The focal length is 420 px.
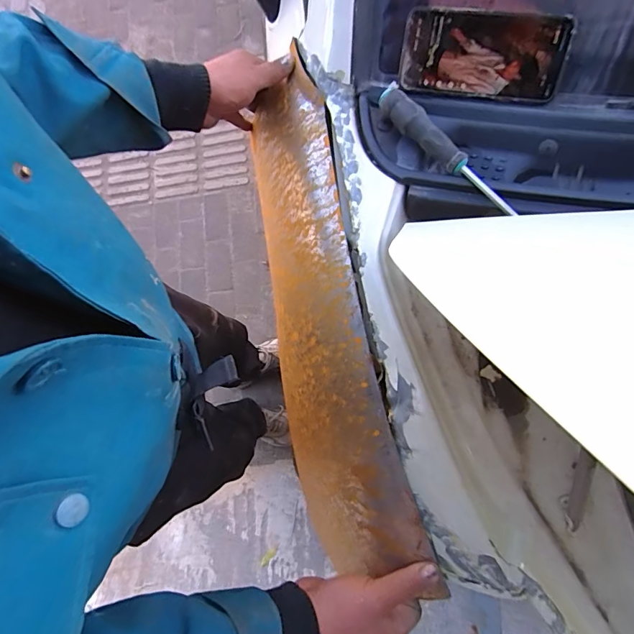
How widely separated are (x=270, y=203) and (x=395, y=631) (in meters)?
0.506

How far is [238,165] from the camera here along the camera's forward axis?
5.323 feet

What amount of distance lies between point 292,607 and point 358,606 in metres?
0.064

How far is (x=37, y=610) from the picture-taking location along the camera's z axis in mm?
180

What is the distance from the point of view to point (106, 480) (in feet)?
0.722

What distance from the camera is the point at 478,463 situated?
0.442 metres

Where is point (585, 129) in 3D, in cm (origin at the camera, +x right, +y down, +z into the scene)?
(27.4, -19.1, 42.9)

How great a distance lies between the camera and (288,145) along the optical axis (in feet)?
1.736

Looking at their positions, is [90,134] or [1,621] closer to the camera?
[1,621]

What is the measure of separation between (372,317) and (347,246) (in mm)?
83

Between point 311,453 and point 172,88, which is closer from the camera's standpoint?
point 172,88

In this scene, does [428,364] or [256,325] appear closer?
[428,364]

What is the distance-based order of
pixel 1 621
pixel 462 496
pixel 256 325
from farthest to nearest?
pixel 256 325 > pixel 462 496 > pixel 1 621

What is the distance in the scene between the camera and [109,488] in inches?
8.70

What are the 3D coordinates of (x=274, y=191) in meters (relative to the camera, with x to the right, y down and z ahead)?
(-0.056, -0.165, 0.553)

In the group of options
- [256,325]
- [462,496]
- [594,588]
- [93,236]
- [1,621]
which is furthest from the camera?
[256,325]

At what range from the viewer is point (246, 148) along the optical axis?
1.652m

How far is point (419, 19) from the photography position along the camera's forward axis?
432 millimetres

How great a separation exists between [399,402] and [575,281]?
20.0 cm

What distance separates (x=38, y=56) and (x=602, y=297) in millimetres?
550

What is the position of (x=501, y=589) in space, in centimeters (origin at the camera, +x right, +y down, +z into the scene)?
(17.7, 26.1, 40.2)

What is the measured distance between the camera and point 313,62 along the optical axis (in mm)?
500

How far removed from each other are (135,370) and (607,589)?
535 millimetres
